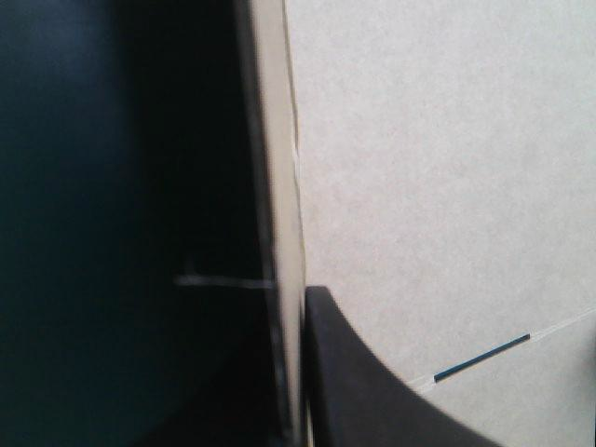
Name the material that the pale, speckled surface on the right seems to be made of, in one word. Cardboard
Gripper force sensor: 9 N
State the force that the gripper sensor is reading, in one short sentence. The gripper force sensor reads 9 N.
does the camera sit more than 0.36 m from the box floor at 447,186 No.
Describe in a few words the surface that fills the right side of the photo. a flat beige surface with a seam
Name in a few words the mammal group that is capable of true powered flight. bats
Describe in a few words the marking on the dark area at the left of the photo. a short, pale horizontal line
